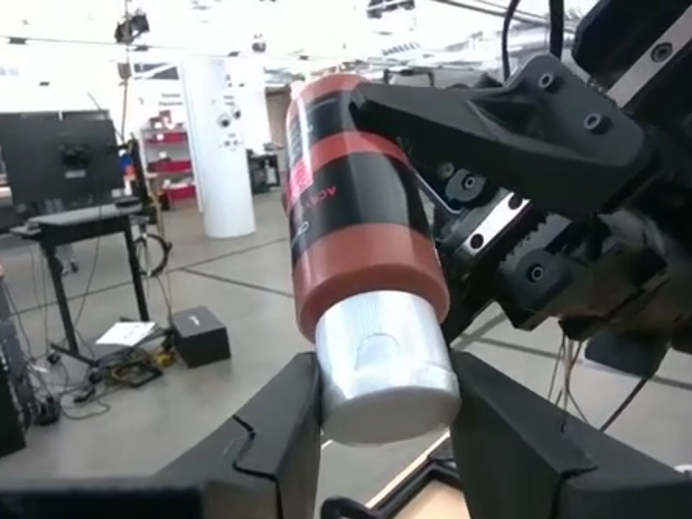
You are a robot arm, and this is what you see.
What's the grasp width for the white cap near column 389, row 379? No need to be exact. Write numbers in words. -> One inch.
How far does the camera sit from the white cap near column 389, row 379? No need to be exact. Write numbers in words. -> Four inches.
